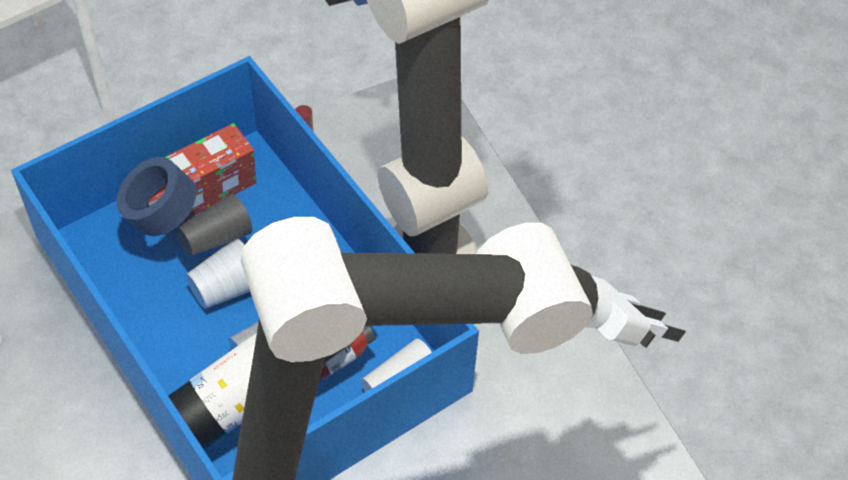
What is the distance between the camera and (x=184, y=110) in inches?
80.51

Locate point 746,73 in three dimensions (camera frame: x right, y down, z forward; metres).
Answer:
(0.845, -0.436, 3.484)

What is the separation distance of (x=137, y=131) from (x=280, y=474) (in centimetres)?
77.7

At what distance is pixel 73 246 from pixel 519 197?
701 millimetres

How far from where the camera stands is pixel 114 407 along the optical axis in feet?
6.22

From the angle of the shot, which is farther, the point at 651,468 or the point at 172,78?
the point at 172,78

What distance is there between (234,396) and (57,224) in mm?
492

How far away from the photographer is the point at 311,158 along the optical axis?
201.3cm

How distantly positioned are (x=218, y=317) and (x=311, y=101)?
1.49 m

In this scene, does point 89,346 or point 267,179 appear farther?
point 267,179

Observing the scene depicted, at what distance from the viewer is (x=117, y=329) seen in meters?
1.77

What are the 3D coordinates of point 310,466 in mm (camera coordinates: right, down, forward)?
(-151, 301, 1768)

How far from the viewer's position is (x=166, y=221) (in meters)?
1.91

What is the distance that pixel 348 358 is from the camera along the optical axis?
1861mm

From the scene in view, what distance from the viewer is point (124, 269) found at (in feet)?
6.65

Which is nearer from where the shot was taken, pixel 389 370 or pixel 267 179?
pixel 389 370

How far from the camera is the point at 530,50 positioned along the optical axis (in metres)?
3.51

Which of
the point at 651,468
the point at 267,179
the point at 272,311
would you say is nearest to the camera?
the point at 272,311

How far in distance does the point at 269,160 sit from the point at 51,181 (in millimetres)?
353

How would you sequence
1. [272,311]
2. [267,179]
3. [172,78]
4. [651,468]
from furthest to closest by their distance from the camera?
[172,78], [267,179], [651,468], [272,311]

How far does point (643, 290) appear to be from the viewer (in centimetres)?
308.9

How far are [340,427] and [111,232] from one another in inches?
22.12

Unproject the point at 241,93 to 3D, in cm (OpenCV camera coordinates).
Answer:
(-28.8, -23.1, 209.8)
